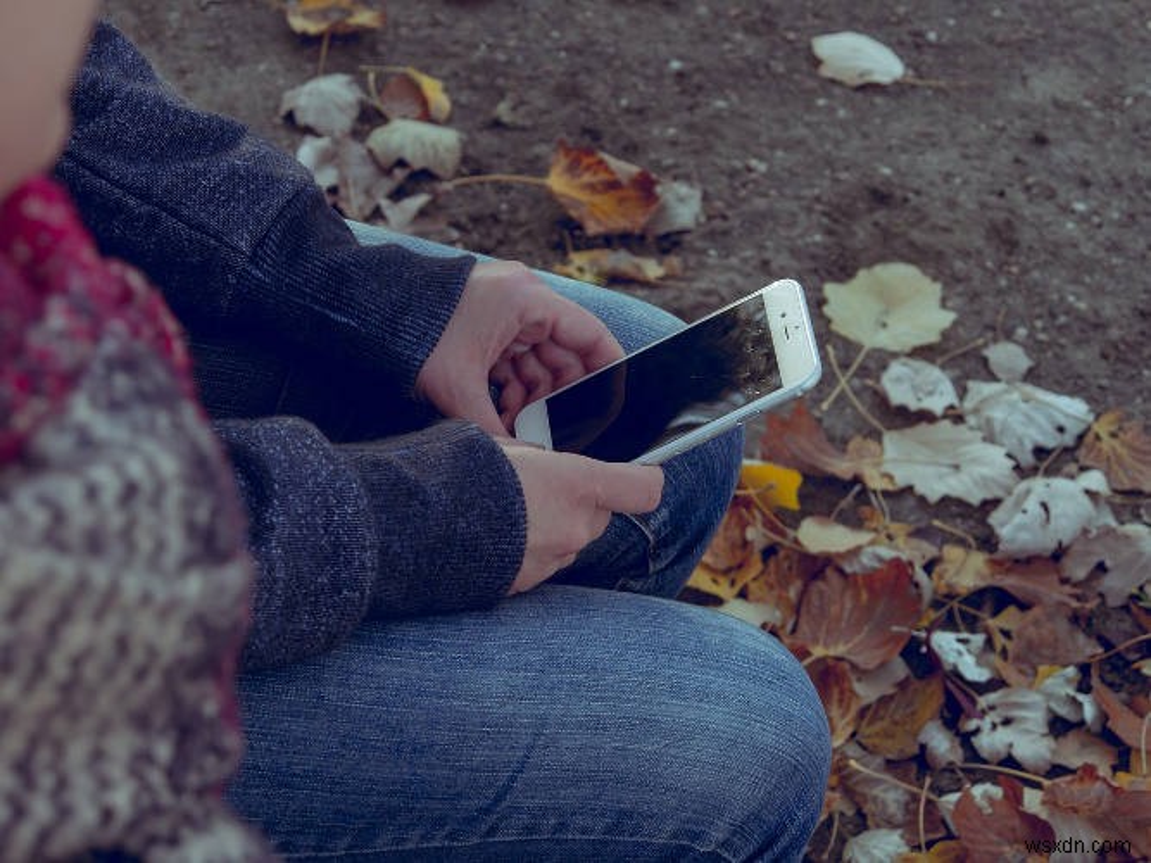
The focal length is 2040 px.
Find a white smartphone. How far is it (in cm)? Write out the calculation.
Position in the image: (685, 384)
Endpoints: (520, 439), (813, 332)
Apparent size = √((813 − 520)² + (439 − 332)²) = 312 px
Actual size ≈ 13.7 cm
Distance from the camera = focal length × actual size ÷ apparent size = 2040 × 13.7 ÷ 312 = 89.6 cm
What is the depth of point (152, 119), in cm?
84.6
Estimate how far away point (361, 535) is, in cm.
74.0
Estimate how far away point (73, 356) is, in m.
0.541
